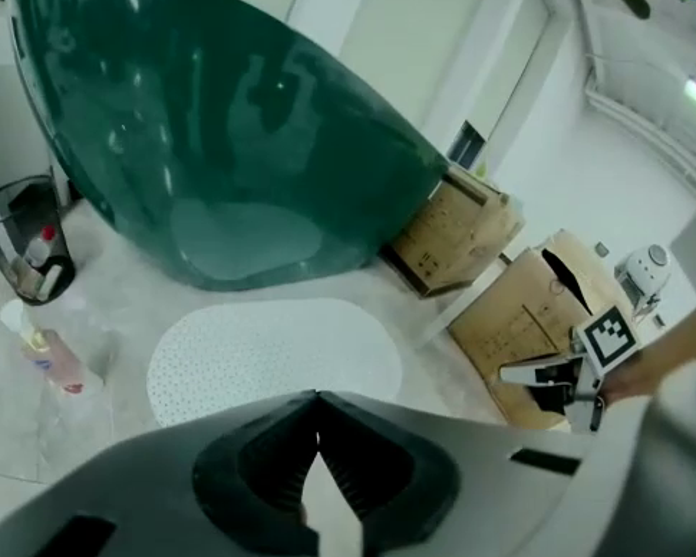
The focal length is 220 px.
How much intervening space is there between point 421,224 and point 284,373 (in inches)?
33.66

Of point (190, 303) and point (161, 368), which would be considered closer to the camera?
point (161, 368)

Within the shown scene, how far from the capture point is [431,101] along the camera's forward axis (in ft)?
3.798

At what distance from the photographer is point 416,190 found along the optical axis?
68.4 centimetres

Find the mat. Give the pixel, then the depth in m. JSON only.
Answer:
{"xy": [274, 358], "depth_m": 0.486}

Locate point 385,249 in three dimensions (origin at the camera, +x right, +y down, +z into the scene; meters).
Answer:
(0.197, -0.154, 1.140)

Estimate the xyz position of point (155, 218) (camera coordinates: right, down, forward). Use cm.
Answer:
(-32.7, -10.6, 28.0)

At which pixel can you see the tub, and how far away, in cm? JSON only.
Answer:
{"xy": [231, 144], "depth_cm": 27.0}

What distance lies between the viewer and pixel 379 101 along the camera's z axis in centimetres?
34.9

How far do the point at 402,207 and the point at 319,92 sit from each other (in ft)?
1.623

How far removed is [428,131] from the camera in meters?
1.294

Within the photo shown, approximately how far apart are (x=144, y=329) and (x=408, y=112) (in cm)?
163.2

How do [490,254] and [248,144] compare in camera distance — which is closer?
[248,144]

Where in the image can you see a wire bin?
(23,244)

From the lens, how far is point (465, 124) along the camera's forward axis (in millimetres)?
1711

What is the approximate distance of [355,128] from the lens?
1.222ft

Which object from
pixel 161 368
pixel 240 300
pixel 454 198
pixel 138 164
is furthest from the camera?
pixel 454 198

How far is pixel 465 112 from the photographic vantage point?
1.158m

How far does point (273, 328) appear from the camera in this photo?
21.49 inches

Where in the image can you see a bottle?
(50,358)

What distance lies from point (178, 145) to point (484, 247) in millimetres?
1142
